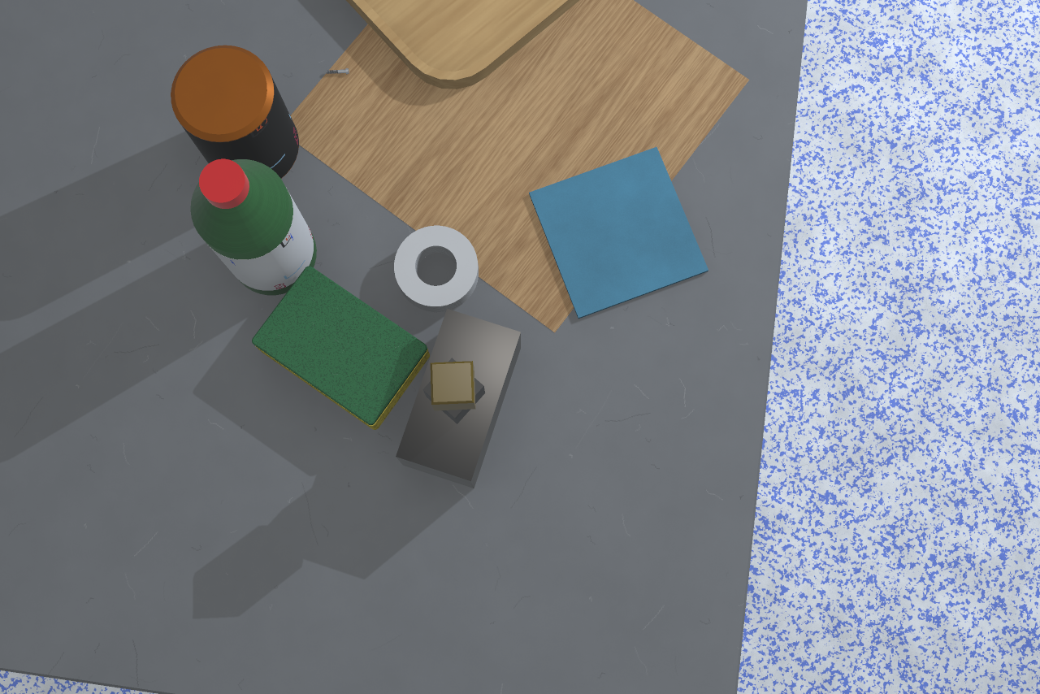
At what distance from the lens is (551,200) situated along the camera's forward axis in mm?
975

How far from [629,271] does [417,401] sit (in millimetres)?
201

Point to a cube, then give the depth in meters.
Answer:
(452, 385), 0.832 meters

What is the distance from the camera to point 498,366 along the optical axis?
0.895 metres

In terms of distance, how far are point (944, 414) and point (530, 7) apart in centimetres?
91.1

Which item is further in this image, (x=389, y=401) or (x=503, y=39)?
(x=503, y=39)

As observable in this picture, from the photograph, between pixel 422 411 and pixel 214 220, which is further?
pixel 422 411

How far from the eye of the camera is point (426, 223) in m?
0.975

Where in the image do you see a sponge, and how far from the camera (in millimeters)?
(341,347), 923 millimeters

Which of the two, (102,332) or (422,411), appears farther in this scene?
(102,332)

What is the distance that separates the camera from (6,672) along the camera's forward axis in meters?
1.569

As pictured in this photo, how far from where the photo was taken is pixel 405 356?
3.022 feet

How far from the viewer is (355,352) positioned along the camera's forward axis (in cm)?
92.2

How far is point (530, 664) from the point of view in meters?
0.906

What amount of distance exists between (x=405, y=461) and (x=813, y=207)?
0.976 m

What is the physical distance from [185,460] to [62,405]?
0.105 metres

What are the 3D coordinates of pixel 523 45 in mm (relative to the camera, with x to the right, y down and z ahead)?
(3, -245, 1003)

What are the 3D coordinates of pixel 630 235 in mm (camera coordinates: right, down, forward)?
(87, -88, 969)

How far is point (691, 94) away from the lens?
0.997 metres
